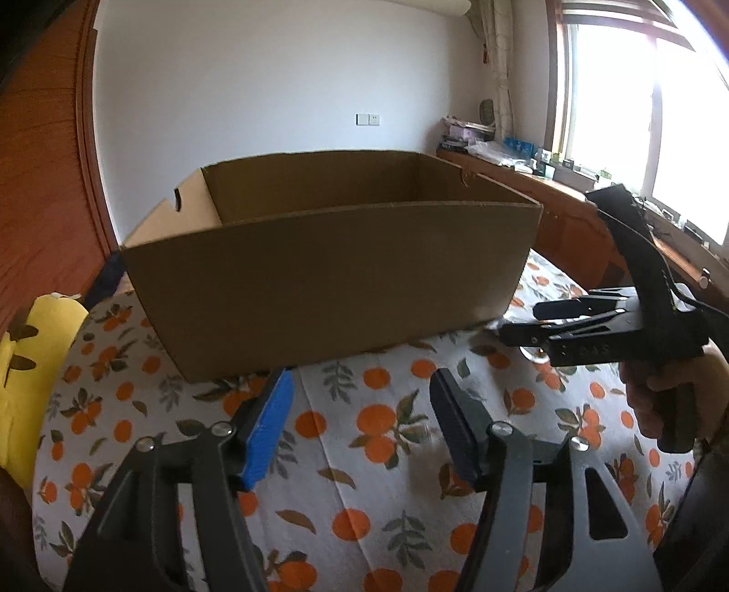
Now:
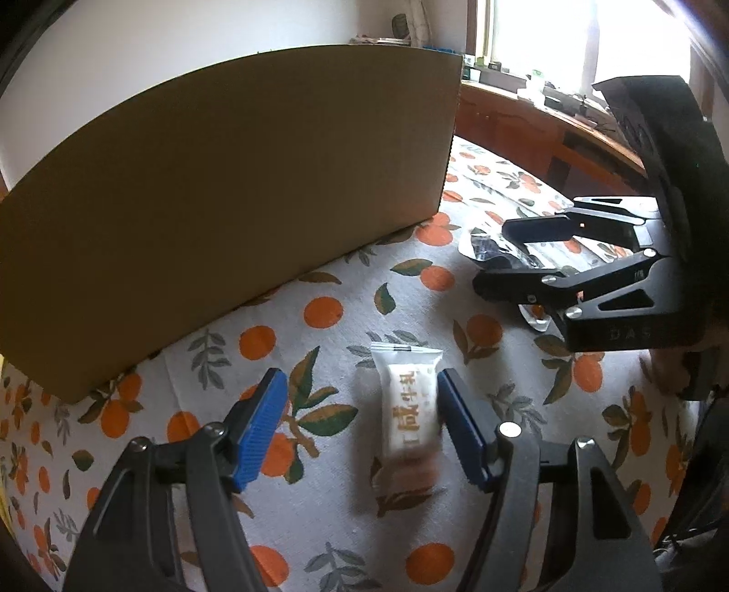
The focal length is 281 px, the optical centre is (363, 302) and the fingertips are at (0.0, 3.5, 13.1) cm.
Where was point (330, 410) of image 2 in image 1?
[421, 428]
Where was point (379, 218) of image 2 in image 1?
[465, 312]
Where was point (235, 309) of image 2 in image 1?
[361, 353]
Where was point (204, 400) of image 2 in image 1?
[333, 408]
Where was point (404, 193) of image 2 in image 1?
[488, 298]
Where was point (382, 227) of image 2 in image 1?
[467, 319]
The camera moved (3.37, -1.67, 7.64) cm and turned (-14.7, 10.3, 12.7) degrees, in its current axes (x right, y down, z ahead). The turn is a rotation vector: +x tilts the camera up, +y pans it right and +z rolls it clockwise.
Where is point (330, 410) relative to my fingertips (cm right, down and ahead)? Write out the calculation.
Match in image 1: (421, 428)
Lens distortion: too large to triangulate
Depth ≈ 11.6 cm
Right of the camera ≈ -1.4 cm
Down from the camera ≈ 4.7 cm
From the fingertips = (right, down, depth) - fingertips = (-1.4, 4.7, 11.6) - (0.0, 3.5, 13.1) = (-1.4, 1.2, -1.5) cm
Between the fingers? yes
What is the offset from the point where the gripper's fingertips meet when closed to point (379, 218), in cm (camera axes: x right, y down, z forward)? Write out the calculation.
Match in image 1: (465, 312)
Lens distortion: too large to triangulate
Depth ≈ 16.6 cm
Right of the camera = (x - centre x) × depth / focal length = (379 - 363) × 16.6 / 281 = 0.9 cm
Down from the camera = (y - centre y) × depth / focal length = (218 - 302) × 16.6 / 281 = -5.0 cm
From the fingertips = (right, down, depth) - fingertips = (0.9, -5.0, 16.6) - (0.0, 3.5, 13.1) = (0.9, -8.5, 3.5) cm
Between the fingers? no
